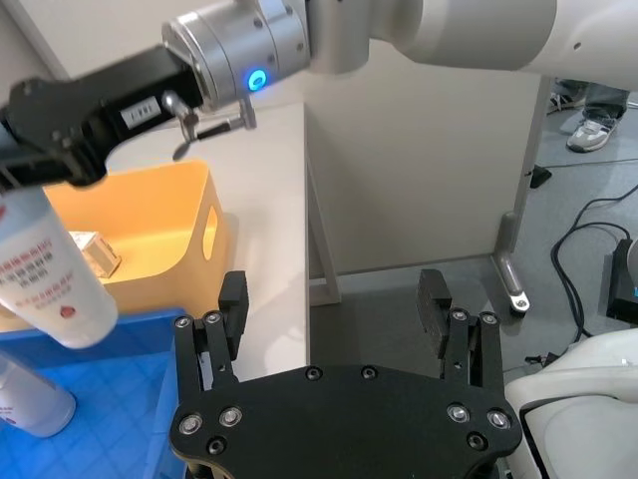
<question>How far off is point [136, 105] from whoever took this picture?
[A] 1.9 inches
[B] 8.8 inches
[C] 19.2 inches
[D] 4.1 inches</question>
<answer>[B]</answer>
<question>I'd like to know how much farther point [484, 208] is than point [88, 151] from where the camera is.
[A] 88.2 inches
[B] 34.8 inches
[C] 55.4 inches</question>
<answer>[B]</answer>
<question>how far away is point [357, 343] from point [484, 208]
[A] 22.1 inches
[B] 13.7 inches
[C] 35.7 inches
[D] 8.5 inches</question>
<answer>[A]</answer>
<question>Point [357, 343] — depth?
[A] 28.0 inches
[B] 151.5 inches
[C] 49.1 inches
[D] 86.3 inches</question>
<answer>[C]</answer>
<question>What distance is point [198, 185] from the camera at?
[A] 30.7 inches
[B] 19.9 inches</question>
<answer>[B]</answer>
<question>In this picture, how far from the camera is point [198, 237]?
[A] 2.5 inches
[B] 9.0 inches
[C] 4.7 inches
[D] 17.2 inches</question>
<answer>[D]</answer>
